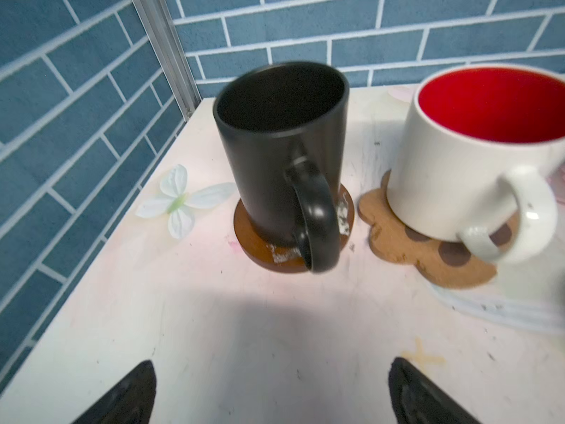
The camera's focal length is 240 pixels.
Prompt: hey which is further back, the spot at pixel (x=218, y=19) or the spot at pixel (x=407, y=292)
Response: spot at pixel (x=218, y=19)

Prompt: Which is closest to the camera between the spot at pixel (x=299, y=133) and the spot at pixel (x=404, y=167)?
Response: spot at pixel (x=299, y=133)

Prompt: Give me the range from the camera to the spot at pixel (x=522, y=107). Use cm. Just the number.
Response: 16.7

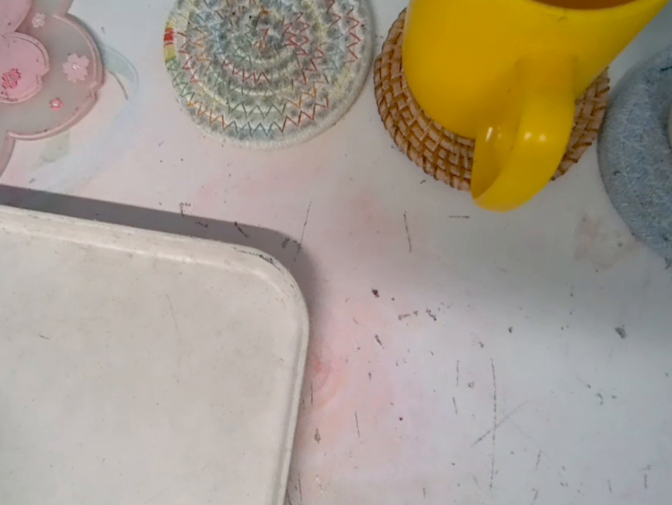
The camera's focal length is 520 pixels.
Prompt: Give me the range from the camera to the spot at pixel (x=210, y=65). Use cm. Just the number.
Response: 26.4

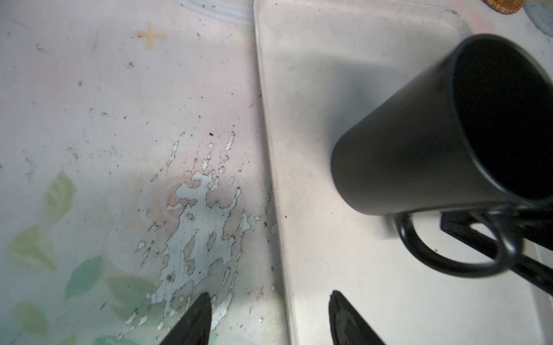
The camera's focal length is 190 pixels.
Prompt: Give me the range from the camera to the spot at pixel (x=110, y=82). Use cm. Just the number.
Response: 14.7

